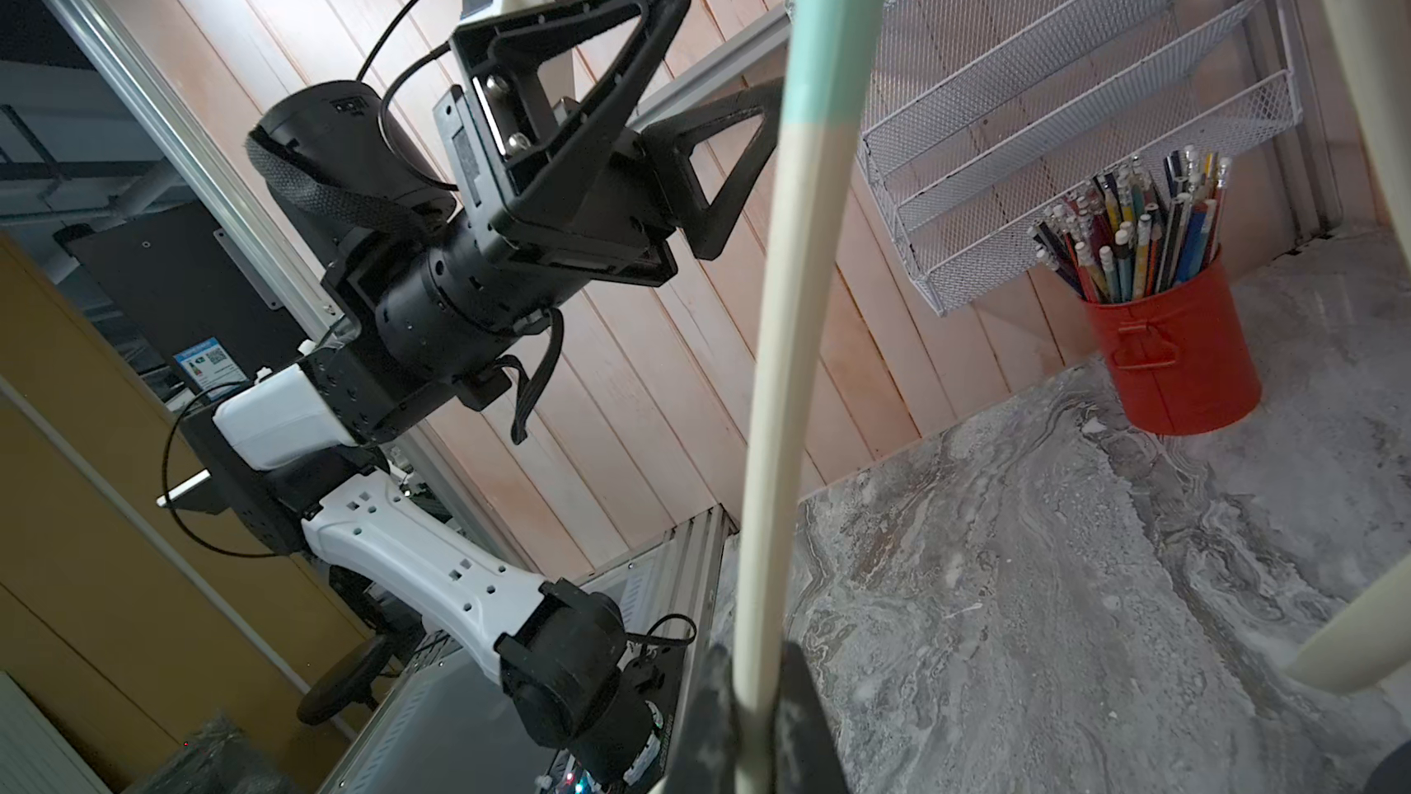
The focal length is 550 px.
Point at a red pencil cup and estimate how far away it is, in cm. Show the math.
Position in the image: (1173, 341)
Opposite edges: (1156, 294), (1204, 431)
Size in the image = √((1204 − 1156)² + (431 − 294)²) = 145 px
True size ≈ 11.1 cm
Depth = focal length × true size / size in the image = 550 × 11.1 / 145 = 42.1 cm
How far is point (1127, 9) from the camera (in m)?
0.487
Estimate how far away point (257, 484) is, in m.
0.387
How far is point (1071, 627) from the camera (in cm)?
34.9
